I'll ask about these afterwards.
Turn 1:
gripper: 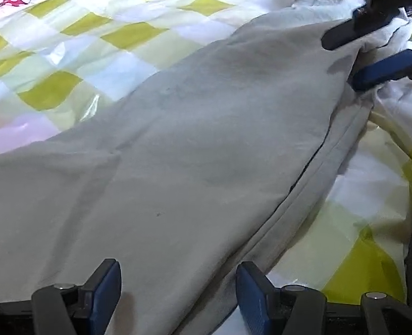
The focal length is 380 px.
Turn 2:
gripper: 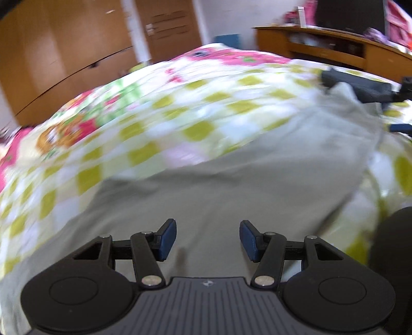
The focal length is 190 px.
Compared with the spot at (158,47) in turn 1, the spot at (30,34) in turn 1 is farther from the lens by 84 mm.
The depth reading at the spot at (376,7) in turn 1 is 203 mm.
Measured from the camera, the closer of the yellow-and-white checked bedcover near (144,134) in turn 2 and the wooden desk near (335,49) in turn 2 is the yellow-and-white checked bedcover.
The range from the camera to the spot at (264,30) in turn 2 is 1113 mm.
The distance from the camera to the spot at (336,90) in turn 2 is 324 mm.
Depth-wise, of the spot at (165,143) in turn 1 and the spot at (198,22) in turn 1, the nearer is the spot at (165,143) in turn 1.
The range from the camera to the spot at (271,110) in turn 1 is 229 mm.
